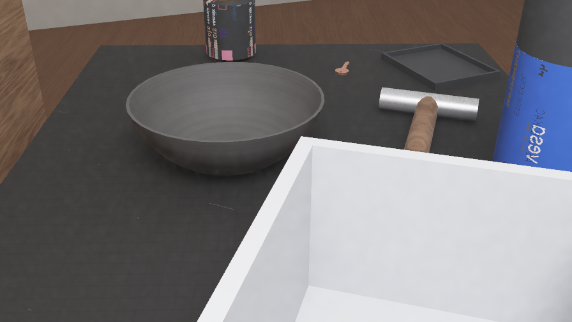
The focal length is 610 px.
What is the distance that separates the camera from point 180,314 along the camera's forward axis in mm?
424

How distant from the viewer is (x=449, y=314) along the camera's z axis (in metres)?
0.421

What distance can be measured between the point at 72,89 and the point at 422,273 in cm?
53.9

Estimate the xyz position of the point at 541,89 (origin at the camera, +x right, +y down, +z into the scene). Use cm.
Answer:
(18.3, -5.1, 43.3)

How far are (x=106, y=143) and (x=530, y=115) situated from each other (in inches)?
16.55

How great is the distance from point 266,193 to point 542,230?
25.8cm

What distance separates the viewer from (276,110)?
0.660 meters

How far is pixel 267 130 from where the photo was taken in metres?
0.655

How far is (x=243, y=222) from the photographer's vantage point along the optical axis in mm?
520

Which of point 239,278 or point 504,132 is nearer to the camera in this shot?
point 239,278

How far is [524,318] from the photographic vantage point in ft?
1.339

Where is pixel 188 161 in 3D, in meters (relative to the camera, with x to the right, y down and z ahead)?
(-0.087, 0.000, 0.539)

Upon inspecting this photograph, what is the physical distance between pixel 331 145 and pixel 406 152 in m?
0.047

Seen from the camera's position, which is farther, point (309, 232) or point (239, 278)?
point (309, 232)

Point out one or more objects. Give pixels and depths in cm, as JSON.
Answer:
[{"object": "key", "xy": [343, 69], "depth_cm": 82.6}, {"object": "bowl", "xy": [225, 115], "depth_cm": 67.2}]

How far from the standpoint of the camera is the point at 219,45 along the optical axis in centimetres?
84.0

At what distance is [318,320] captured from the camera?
0.415m

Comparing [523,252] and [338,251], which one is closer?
[523,252]
